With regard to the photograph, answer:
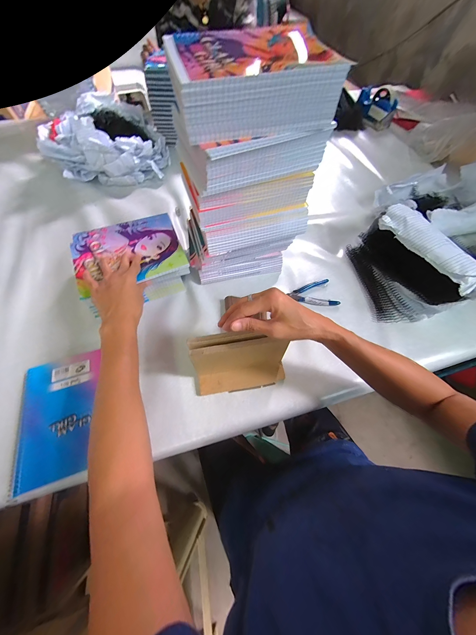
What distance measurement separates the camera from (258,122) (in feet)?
0.923

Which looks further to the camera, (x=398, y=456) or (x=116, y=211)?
(x=398, y=456)

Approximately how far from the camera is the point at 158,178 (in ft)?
2.373

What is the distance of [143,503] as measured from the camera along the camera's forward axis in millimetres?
239

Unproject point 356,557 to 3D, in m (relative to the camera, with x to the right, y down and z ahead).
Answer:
(0.096, 0.193, 0.180)

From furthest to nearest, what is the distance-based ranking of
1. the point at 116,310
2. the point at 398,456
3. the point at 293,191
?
the point at 398,456
the point at 293,191
the point at 116,310

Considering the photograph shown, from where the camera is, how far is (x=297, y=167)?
34.9cm

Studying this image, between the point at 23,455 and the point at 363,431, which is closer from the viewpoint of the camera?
the point at 23,455

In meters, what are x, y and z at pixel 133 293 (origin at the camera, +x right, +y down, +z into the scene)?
(-0.172, -0.039, 0.369)

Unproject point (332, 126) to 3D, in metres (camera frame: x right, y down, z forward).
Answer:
(0.133, -0.269, 0.311)

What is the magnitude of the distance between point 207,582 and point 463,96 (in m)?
2.385

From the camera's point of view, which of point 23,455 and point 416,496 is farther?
point 23,455

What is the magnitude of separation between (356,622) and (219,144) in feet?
1.467

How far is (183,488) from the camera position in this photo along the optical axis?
1018 mm

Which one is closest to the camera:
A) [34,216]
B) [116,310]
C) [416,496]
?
[416,496]

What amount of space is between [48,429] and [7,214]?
2.149 feet

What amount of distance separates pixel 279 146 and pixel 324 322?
253 millimetres

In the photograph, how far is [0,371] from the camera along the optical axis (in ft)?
1.410

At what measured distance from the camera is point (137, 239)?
0.457 meters

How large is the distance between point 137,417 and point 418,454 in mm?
1352

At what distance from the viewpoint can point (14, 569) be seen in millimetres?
558

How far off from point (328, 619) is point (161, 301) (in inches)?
18.99

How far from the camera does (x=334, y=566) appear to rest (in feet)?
0.590
